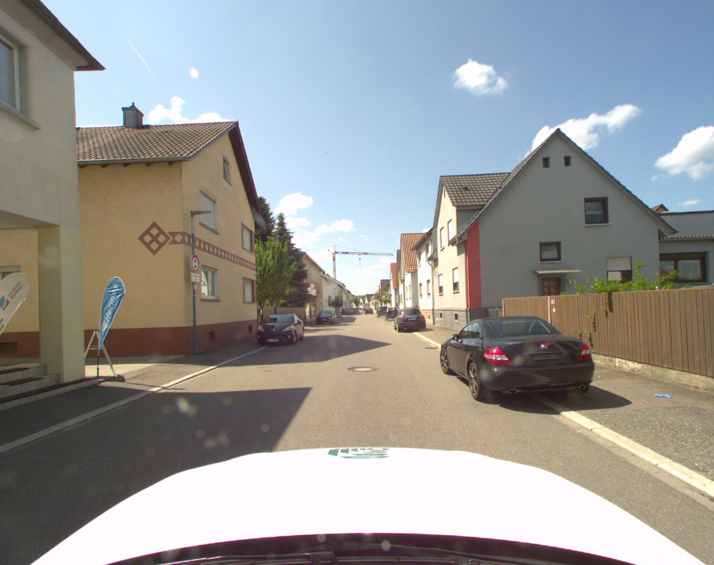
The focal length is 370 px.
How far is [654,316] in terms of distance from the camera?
22.6ft

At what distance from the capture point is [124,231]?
12600mm

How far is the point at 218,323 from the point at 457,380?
36.9 feet

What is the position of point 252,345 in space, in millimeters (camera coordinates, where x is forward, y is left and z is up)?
(16147, 4571, -2749)

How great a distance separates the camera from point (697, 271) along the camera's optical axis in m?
20.6

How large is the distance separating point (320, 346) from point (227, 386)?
25.4 ft

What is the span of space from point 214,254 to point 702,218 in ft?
106

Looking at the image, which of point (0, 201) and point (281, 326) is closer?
point (0, 201)

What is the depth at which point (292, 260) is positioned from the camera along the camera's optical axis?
35.0 meters

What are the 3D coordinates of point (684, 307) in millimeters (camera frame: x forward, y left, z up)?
(6271, -5448, -416)

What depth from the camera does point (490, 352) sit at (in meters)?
5.61

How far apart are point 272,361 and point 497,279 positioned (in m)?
12.4

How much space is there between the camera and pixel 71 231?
7852 mm

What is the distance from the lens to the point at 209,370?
9.82 metres

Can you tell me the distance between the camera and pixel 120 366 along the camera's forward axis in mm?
10115

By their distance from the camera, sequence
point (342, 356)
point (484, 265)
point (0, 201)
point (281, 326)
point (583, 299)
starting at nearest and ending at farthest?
1. point (0, 201)
2. point (583, 299)
3. point (342, 356)
4. point (281, 326)
5. point (484, 265)

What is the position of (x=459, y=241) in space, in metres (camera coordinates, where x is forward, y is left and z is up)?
(19.57, -5.28, 2.05)

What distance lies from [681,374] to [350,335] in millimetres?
15354

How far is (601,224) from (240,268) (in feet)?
58.8

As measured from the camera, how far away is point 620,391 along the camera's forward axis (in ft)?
19.8

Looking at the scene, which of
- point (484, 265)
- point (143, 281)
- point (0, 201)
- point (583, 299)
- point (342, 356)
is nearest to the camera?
point (0, 201)

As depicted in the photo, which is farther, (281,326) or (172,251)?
(281,326)

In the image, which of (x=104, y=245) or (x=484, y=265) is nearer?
(x=104, y=245)
